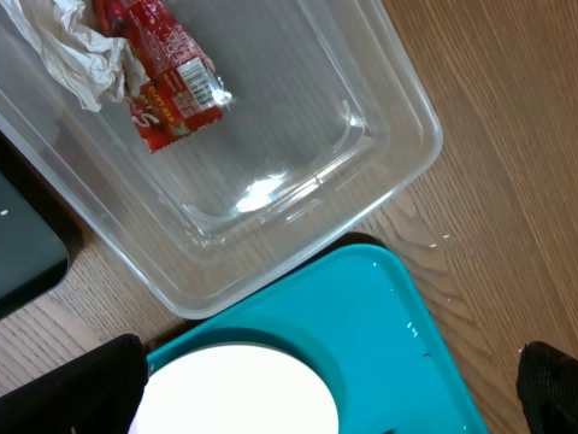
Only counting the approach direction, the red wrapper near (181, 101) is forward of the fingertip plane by 8.0 in.
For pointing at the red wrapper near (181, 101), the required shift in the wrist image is up.
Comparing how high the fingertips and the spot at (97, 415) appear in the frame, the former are higher.
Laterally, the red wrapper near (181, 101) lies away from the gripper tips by 4.1 in left.
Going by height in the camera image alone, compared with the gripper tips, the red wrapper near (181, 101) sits higher.
